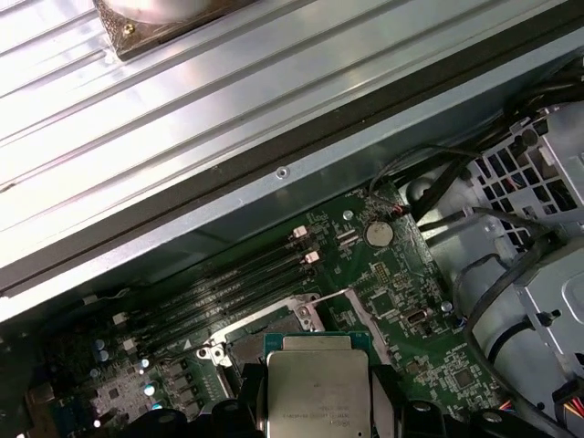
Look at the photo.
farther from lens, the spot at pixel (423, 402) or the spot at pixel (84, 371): spot at pixel (84, 371)
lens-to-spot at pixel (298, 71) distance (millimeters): 320
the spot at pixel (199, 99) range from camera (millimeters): 321
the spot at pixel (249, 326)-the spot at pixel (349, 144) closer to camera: spot at pixel (349, 144)
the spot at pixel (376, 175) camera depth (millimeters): 271
